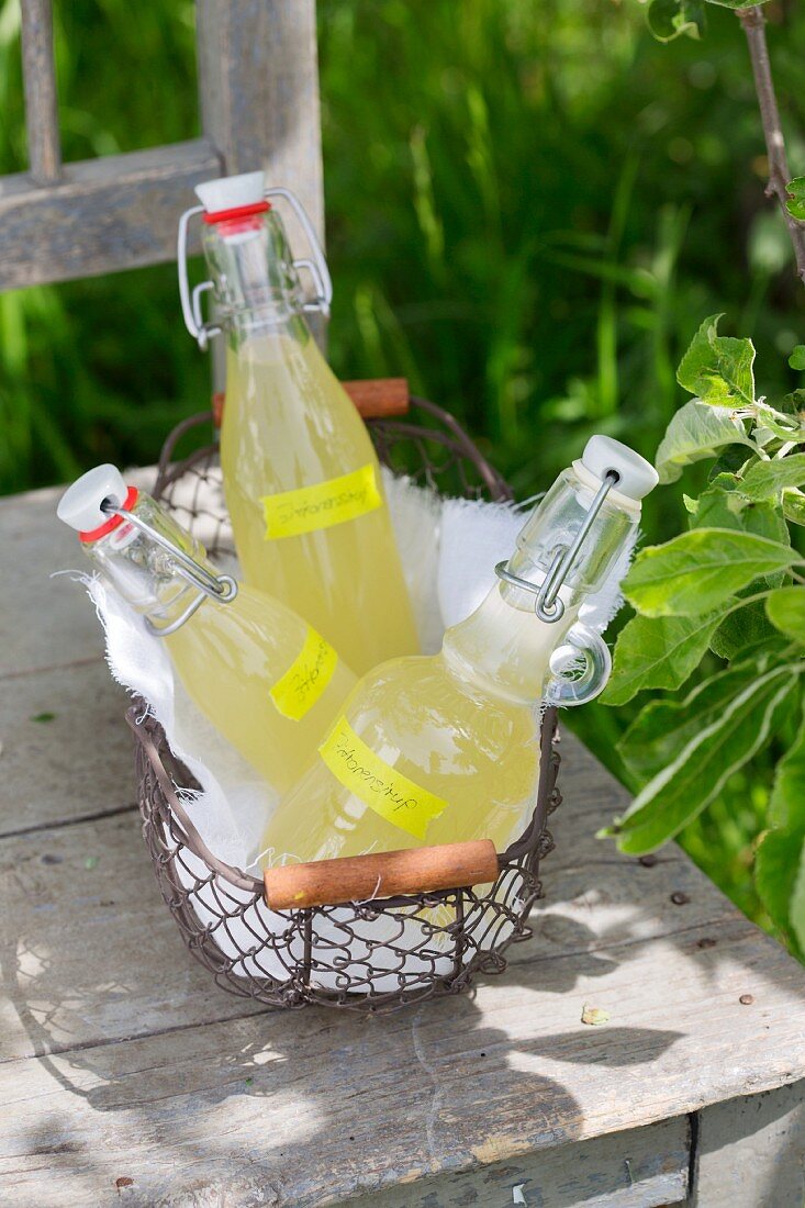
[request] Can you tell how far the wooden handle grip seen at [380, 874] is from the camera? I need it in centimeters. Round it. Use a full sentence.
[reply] The depth of the wooden handle grip seen at [380, 874] is 63 centimeters.
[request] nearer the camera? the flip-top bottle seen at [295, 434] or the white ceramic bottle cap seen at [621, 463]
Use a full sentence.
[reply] Of the flip-top bottle seen at [295, 434] and the white ceramic bottle cap seen at [621, 463], the one in front from the camera's view is the white ceramic bottle cap.
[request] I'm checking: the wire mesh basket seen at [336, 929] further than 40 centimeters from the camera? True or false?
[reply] True.
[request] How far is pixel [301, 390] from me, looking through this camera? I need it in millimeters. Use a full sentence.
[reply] From the viewpoint of this photo, pixel [301, 390] is 824 millimeters away.
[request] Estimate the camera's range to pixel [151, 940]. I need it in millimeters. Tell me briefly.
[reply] The distance between the lens and pixel [151, 940] is 761 millimeters.
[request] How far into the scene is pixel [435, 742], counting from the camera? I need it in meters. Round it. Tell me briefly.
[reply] Pixel [435, 742] has a depth from the camera of 0.68 meters.
